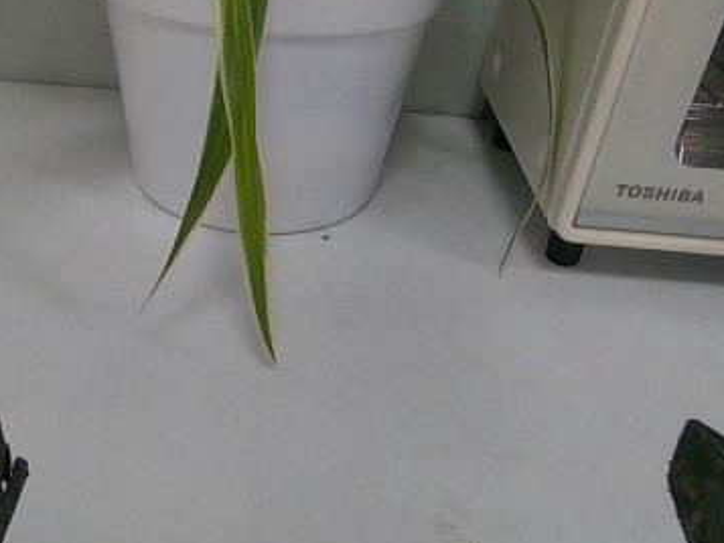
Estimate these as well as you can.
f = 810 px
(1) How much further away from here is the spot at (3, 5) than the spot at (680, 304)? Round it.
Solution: approx. 11 cm
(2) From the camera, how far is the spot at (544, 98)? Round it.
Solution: approx. 42 cm
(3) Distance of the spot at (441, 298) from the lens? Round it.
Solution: approx. 39 cm
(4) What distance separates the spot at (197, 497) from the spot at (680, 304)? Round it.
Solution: approx. 27 cm
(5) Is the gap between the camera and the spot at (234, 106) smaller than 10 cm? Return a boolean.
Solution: false
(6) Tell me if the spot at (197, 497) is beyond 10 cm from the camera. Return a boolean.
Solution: true
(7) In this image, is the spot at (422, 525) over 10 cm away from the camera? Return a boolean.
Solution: true
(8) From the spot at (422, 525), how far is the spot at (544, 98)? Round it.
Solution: approx. 24 cm
